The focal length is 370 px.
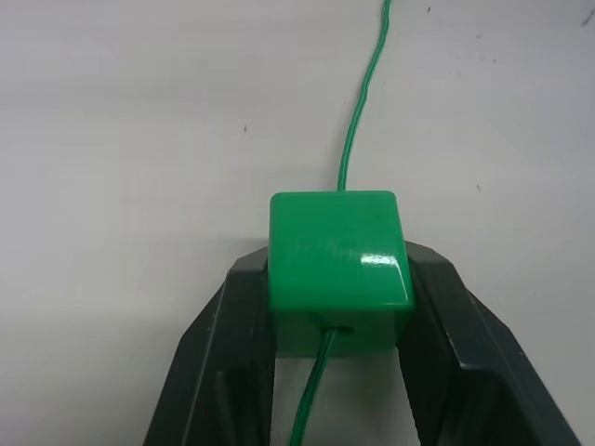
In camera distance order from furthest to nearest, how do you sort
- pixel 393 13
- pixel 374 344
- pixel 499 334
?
pixel 393 13 → pixel 374 344 → pixel 499 334

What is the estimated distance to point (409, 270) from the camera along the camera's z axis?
75 mm

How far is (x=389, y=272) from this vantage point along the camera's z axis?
72 mm

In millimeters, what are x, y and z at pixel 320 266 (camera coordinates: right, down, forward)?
(5, 9, 72)

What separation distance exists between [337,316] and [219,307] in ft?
0.073

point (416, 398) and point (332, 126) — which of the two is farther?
point (332, 126)

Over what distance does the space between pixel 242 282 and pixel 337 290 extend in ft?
0.061

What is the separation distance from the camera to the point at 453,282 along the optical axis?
70 millimetres

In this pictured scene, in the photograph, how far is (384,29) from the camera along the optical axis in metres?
0.147

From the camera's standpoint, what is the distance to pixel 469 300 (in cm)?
6.6

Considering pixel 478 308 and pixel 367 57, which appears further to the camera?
pixel 367 57

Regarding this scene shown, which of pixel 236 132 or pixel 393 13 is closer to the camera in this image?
pixel 236 132

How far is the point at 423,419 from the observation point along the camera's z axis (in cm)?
6.8

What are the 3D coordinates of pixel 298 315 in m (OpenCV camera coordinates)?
(0.000, 0.018, 0.072)

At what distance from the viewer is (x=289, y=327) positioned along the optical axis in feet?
0.254

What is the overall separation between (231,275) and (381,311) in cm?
3.0

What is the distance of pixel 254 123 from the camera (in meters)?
0.128

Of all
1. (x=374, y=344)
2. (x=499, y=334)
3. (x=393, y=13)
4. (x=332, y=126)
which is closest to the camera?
(x=499, y=334)

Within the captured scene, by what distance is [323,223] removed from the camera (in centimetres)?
7.8

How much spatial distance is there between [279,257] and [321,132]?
64 millimetres

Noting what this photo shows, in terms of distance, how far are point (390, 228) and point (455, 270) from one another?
0.050 feet

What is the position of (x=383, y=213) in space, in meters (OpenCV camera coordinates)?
(0.019, -0.002, 0.079)
